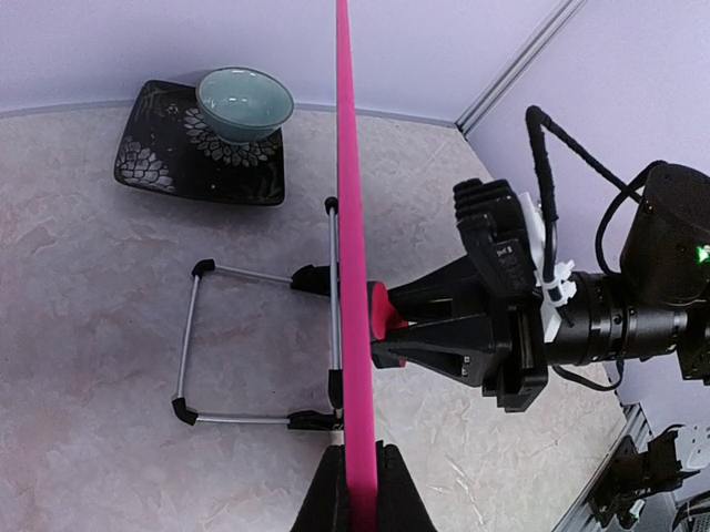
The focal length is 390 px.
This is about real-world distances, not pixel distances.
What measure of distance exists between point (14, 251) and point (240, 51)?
37.9cm

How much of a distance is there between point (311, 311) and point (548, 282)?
0.281m

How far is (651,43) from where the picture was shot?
48.9 centimetres

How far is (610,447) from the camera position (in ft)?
1.699

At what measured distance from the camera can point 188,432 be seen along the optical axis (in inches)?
11.05

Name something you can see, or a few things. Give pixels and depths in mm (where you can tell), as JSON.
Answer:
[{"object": "black patterned plate", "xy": [166, 166], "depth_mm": 392}, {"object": "folding wire stand", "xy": [261, 344]}, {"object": "pale green bowl", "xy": [244, 102], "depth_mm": 455}]

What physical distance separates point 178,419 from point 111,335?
92 mm

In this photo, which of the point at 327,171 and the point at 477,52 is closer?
the point at 327,171

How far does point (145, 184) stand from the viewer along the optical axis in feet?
1.173

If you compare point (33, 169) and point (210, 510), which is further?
point (33, 169)

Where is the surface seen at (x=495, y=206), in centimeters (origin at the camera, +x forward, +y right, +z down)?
(14.7, 5.5, -2.4)

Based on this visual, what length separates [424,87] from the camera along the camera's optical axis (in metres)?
0.700

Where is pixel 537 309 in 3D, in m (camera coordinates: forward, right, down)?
(0.185, 0.093, 0.022)

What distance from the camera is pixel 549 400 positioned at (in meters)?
0.501

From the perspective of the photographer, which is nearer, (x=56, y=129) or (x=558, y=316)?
(x=558, y=316)

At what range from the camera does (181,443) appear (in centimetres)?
27.3

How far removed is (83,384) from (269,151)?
13.31 inches

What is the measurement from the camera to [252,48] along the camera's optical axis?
18.52 inches
